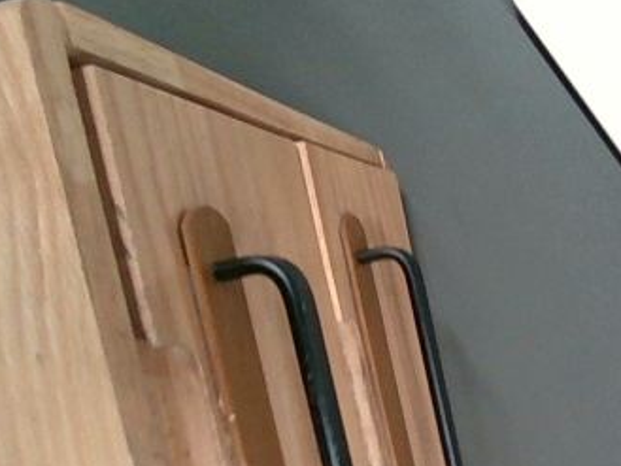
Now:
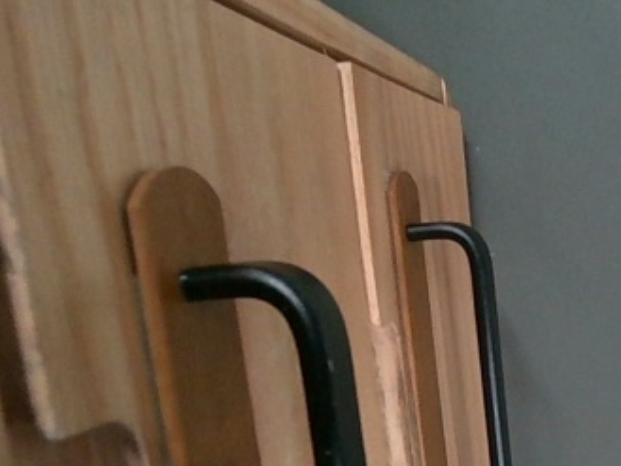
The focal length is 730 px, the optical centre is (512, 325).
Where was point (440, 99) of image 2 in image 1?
[378, 163]
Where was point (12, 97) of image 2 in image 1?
[125, 170]
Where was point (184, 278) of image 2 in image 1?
[214, 268]
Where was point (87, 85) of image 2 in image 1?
[156, 163]
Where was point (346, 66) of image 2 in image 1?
[301, 144]
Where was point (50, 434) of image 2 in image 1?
[154, 343]
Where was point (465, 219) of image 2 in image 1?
[403, 247]
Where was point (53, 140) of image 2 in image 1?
[143, 192]
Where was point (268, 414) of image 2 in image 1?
[270, 361]
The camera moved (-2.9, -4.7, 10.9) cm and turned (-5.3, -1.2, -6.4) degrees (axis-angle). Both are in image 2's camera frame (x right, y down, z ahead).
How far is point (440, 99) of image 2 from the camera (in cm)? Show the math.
Same point in image 1: (378, 163)
Lens distortion: small
With the camera's turn undone = (378, 163) rotated by (5.3, 1.2, 6.4) degrees = (414, 78)
Disparity in x = 414 - 440 = -26 px
Pixels from centre = 414 - 512 = -98 px
Depth = (focal length * move right - pixels from centre * move ahead) / disparity = (730 * (-2.9) - (-98) * 10.9) / (-26) = (-2117 - (-1068.2)) / (-26) = -1048.8 / (-26) = 40.3 cm
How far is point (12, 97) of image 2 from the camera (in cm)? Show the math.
Same point in image 1: (125, 170)
Lens distortion: too large to triangulate
Depth by eye ≈ 12.1 cm
